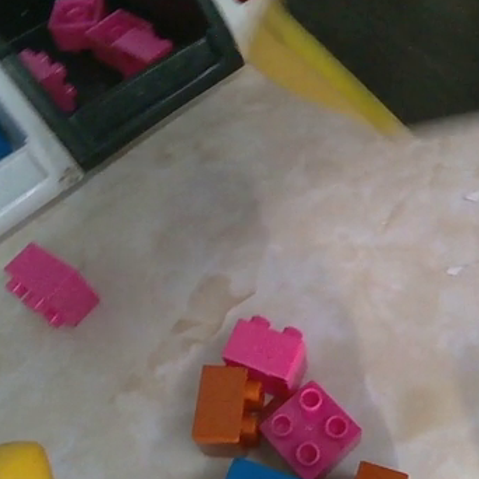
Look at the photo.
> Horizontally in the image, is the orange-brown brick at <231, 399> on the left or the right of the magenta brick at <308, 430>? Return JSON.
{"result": "left"}
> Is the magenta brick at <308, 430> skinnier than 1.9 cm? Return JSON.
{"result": false}
